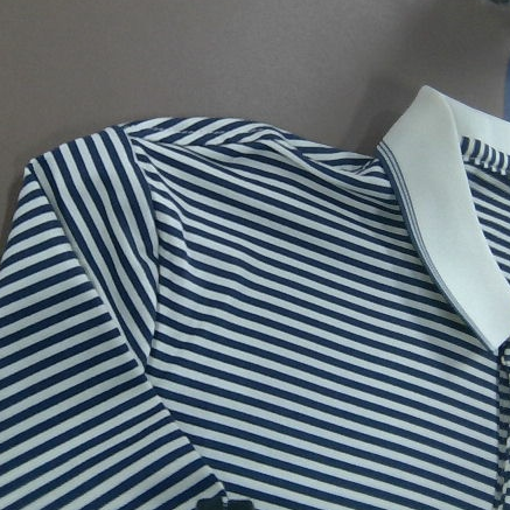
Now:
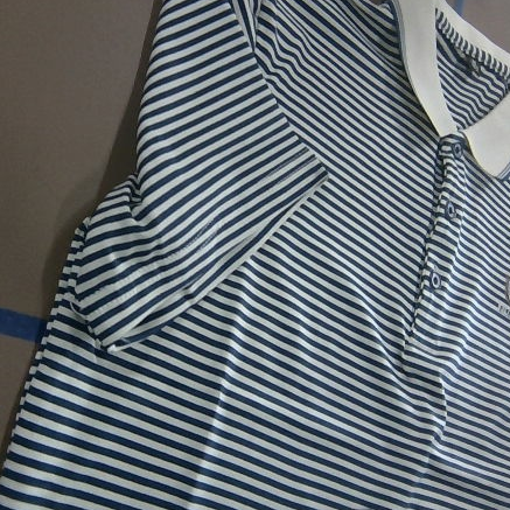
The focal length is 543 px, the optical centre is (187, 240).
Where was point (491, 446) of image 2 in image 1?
out of view
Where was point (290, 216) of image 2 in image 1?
out of view
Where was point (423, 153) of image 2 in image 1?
[473, 371]
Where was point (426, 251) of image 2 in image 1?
out of view
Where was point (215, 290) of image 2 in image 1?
out of view
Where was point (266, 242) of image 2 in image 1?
out of view
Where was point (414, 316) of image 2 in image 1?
out of view
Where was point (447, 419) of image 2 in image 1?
out of view
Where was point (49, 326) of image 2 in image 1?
out of view
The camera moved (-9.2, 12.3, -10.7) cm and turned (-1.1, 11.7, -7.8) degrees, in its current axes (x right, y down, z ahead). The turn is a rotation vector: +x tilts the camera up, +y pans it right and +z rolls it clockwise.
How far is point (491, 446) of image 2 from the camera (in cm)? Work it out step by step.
In image 1: out of view, so can't triangulate
Estimated depth: about 35.8 cm
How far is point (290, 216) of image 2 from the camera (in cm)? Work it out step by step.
In image 1: out of view, so can't triangulate
Estimated depth: about 29.8 cm
